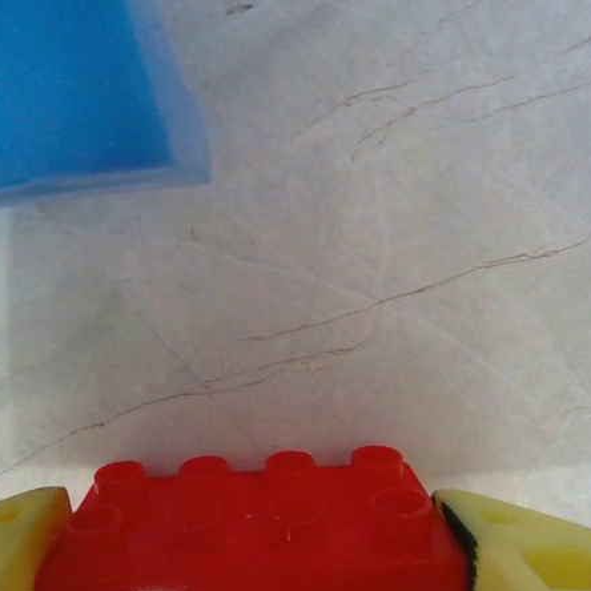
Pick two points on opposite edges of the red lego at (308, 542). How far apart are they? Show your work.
Actual size ≈ 6.0 cm
Edges: (57, 542), (455, 542)
Size in the image = 455 - 57 = 398 px
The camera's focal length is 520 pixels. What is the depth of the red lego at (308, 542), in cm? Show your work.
Distance = focal length * actual size / size in the image = 520 * 6.0 / 398 = 7.8 cm
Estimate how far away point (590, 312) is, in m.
0.10
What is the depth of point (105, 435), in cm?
10.5
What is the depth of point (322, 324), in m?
0.10
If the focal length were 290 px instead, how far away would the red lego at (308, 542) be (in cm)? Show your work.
Distance = focal length * actual size / size in the image = 290 * 6.0 / 398 = 4.4 cm
